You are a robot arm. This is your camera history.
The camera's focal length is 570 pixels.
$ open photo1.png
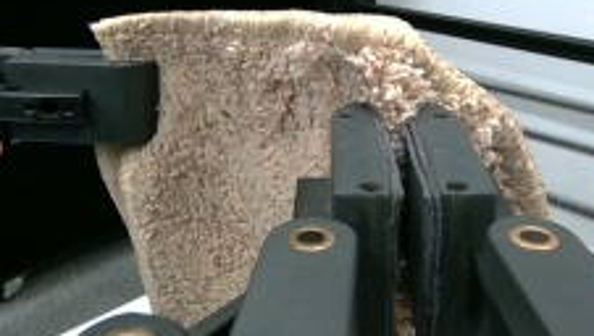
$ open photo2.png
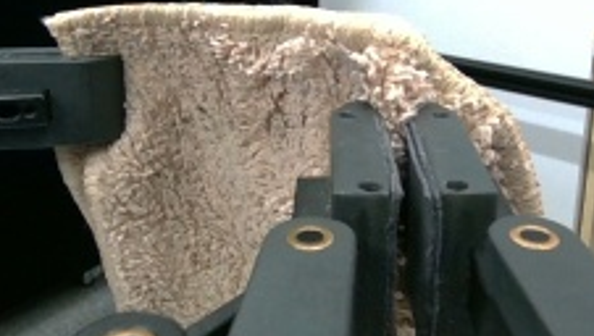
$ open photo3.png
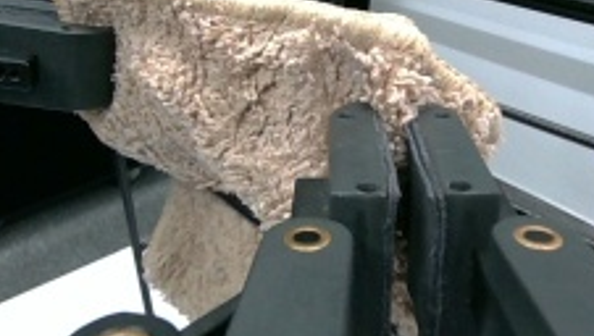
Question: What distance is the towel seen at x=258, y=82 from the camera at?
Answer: 137 mm.

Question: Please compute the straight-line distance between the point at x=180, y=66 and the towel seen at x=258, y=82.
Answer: 28 mm.

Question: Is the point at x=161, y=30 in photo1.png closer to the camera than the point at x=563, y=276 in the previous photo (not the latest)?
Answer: No.

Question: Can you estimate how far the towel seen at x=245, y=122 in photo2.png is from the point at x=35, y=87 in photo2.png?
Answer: 55 mm.

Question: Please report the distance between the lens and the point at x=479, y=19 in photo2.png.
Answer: 1326 mm.

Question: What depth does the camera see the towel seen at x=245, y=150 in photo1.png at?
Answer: 158 mm.

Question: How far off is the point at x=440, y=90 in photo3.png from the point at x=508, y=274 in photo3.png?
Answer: 50 mm.

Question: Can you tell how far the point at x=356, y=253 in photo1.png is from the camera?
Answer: 69 mm.

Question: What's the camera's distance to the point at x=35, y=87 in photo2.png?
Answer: 152 mm.

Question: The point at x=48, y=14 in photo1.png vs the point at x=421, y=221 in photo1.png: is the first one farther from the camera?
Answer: Yes.

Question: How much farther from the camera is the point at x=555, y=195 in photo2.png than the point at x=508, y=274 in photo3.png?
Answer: 1307 mm.

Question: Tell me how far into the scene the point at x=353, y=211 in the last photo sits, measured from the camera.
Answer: 77 mm.

